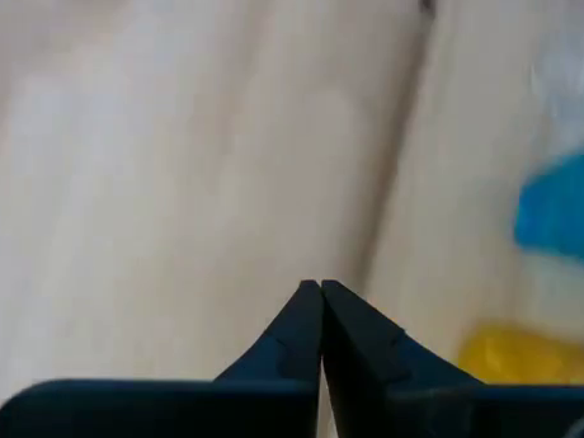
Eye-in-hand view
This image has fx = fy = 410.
From the camera, how far is the spot at pixel x=425, y=160, in m? Return JSON. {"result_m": 0.266}
From the camera, how far is the spot at pixel x=180, y=179, in m? Return JSON. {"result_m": 0.276}
From the camera, how far is the spot at pixel x=476, y=34, in m? Return JSON. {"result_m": 0.282}
From the camera, how far is the spot at pixel x=224, y=164, in m? Return JSON. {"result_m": 0.283}
From the camera, how far is the spot at pixel x=321, y=431, in m? Return JSON. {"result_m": 0.278}
